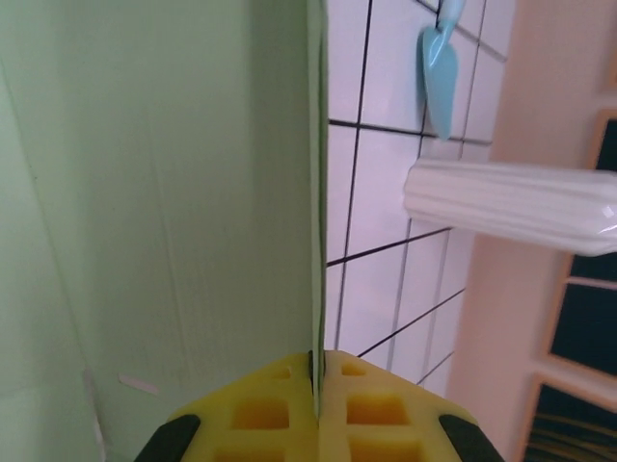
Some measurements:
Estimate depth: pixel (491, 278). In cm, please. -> 54.4 cm
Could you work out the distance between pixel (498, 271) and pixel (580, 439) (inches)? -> 9.5 in
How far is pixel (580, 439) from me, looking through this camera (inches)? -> 19.8 in
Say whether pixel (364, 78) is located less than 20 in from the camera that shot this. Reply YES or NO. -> YES
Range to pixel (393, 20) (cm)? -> 27.4 cm
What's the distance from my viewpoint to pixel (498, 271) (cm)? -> 53.6 cm
